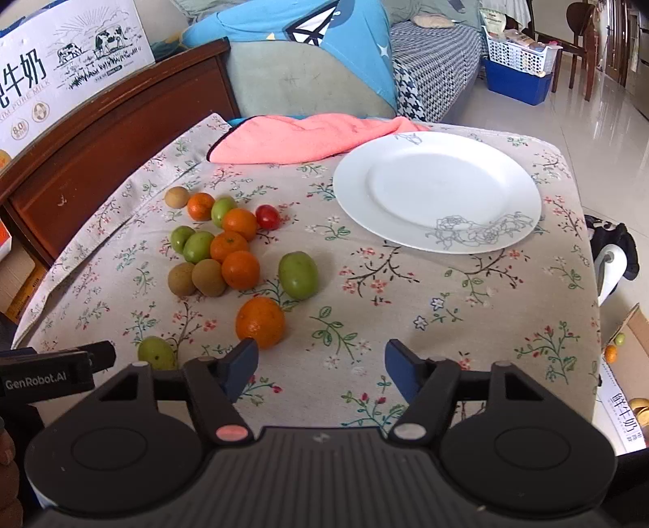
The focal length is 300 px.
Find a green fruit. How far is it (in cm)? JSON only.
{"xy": [298, 275], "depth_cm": 20.2}
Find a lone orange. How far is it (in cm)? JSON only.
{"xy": [260, 320], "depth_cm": 17.9}
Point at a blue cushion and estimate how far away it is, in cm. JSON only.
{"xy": [324, 36], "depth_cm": 35.5}
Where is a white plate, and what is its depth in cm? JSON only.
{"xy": [503, 178], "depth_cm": 25.8}
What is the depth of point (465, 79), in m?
0.94
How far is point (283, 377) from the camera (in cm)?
17.9
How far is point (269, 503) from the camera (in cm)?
3.8
